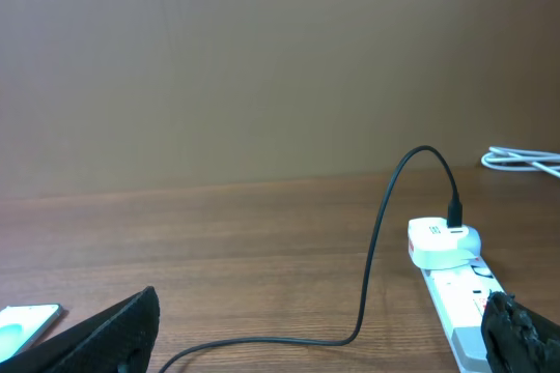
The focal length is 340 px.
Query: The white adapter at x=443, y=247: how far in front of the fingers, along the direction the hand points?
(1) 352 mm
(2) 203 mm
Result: 2
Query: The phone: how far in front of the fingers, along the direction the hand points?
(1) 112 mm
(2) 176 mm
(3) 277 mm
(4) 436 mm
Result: 2
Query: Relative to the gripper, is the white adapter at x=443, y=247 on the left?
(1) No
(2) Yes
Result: 1
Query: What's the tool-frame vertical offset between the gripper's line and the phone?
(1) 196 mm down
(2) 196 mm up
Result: 1
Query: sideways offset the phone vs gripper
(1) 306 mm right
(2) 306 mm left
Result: 2
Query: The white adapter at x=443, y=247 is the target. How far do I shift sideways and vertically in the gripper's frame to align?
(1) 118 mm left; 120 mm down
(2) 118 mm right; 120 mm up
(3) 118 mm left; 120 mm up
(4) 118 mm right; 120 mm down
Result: 4
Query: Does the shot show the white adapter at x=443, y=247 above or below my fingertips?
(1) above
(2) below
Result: 1
